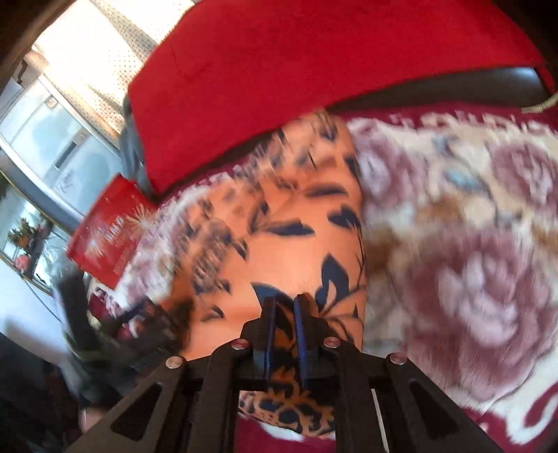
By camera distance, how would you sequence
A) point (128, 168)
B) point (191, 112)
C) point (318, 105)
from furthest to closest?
point (128, 168) > point (191, 112) > point (318, 105)

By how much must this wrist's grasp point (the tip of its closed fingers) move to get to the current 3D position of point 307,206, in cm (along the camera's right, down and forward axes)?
(1.5, -6.2, 1.1)

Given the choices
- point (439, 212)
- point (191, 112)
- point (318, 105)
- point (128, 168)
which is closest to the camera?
point (439, 212)

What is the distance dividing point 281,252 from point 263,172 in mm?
106

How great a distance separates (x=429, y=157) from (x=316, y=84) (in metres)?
0.232

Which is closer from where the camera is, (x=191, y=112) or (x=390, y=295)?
(x=390, y=295)

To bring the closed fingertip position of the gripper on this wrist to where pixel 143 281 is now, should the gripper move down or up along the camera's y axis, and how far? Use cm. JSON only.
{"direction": "down", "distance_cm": 3.4}

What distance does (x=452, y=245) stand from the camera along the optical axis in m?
0.121

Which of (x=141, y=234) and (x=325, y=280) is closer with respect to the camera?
(x=325, y=280)

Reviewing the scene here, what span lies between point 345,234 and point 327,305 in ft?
0.146

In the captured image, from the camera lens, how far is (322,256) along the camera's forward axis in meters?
0.119

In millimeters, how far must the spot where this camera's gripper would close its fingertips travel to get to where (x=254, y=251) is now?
39

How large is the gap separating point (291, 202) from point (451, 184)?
0.147m

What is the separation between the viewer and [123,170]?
37.07 inches

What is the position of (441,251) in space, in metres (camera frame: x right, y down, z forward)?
(0.115, 0.005, 0.125)

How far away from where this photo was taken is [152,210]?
0.568m

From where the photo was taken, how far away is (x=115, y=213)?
1.521 feet

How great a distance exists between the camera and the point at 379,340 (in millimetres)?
121

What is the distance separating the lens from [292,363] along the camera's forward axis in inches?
3.87

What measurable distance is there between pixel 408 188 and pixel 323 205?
0.096 meters

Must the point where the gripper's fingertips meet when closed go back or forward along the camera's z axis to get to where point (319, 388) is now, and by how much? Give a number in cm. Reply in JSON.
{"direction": "back", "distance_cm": 6.5}

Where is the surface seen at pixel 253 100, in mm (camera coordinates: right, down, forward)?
(-57, -281, 348)

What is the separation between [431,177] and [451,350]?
149 millimetres

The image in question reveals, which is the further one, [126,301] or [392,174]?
[126,301]

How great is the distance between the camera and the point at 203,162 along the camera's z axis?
0.475 m

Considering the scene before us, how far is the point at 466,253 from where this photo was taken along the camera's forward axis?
0.112 m

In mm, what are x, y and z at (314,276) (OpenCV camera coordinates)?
(17, 17, 115)
